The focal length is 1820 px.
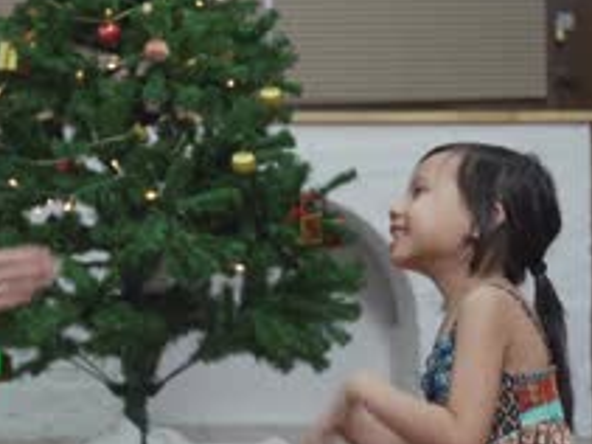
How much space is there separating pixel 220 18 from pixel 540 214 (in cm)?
192

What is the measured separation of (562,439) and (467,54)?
453cm

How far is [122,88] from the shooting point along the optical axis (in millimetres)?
4337

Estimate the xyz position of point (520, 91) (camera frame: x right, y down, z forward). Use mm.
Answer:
(848, -498, 7089)

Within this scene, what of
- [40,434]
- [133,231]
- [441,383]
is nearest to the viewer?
[441,383]

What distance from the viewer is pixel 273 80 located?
452cm

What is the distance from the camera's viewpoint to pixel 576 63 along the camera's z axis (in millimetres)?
7166

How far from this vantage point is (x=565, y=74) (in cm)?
714

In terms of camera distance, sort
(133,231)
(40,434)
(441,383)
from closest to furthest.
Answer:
(441,383) < (133,231) < (40,434)

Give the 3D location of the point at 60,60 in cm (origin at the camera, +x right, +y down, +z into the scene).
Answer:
(-57, -39, 438)

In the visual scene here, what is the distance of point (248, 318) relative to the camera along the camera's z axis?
14.4 ft

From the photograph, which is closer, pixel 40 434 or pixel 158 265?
pixel 158 265

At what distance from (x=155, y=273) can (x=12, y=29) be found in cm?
71

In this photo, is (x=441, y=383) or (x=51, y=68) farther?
(x=51, y=68)

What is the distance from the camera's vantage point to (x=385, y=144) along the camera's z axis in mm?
6294

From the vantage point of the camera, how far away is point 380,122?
628cm

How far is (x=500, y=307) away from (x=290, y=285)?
188 centimetres

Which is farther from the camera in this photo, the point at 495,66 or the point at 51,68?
the point at 495,66

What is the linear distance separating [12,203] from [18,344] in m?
0.34

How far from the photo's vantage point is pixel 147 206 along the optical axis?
4.32 meters

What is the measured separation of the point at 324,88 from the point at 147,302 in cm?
271

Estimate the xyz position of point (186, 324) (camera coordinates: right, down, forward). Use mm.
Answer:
(-268, 252, 4484)

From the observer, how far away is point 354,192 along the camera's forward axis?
6.29 m
